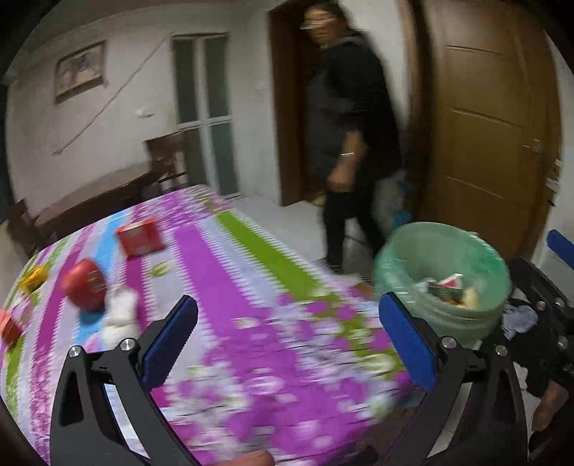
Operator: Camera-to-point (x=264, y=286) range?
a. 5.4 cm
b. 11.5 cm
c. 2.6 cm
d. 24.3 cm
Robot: d
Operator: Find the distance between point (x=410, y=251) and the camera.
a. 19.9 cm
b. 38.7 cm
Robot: b
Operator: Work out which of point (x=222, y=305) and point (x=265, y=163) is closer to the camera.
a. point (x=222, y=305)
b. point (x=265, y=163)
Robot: a
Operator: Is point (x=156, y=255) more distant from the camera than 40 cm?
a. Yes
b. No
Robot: b
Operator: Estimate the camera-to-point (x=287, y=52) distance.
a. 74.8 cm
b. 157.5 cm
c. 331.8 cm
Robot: b
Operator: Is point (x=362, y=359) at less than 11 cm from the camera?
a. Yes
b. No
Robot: b
